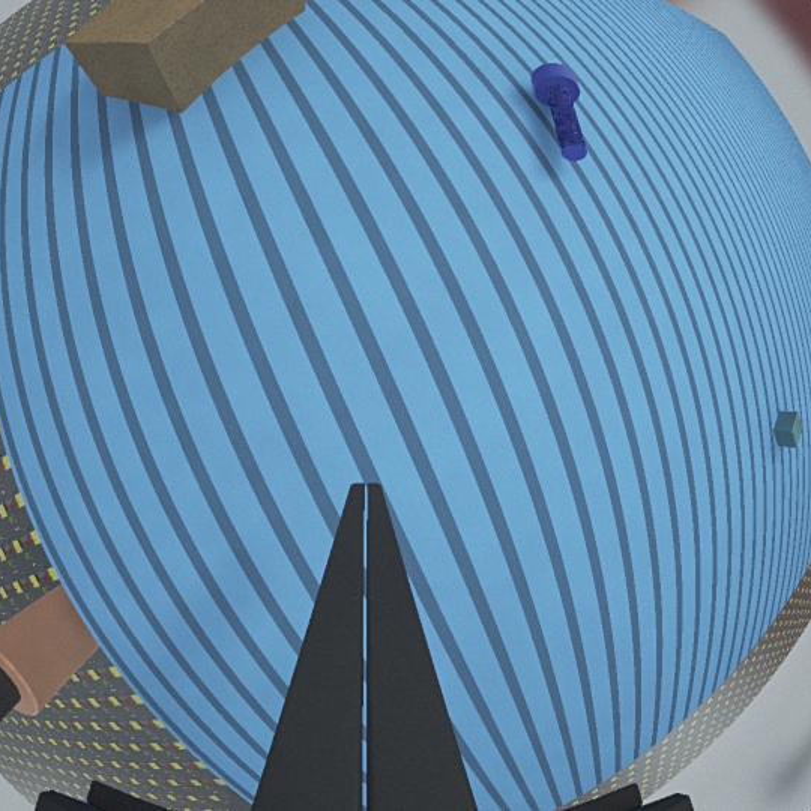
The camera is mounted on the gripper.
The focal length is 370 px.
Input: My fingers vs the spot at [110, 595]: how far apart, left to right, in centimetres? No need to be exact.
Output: left: 17 centimetres
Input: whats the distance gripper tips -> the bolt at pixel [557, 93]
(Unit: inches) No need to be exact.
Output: 12 inches
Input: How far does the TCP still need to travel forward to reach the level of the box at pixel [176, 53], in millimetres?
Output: 112 millimetres
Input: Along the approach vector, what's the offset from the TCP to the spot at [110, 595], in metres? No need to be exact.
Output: 0.01 metres
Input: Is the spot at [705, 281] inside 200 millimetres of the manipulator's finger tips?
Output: no
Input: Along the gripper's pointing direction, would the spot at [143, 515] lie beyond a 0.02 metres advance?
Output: yes
